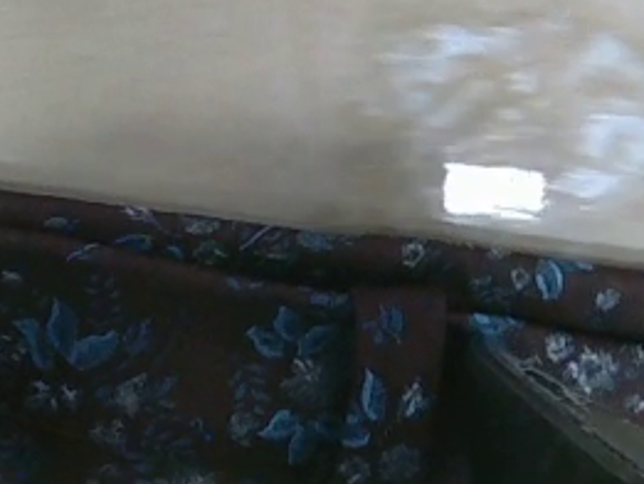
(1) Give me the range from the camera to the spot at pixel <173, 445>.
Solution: 14.8 cm or so.
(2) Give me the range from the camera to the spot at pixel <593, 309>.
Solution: 15.5 cm or so.
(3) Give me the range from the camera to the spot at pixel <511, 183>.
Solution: 15.0 cm or so.
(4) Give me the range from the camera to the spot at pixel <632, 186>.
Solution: 15.3 cm or so.
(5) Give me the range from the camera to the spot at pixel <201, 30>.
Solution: 13.5 cm or so.
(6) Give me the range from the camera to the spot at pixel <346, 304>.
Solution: 14.5 cm or so.
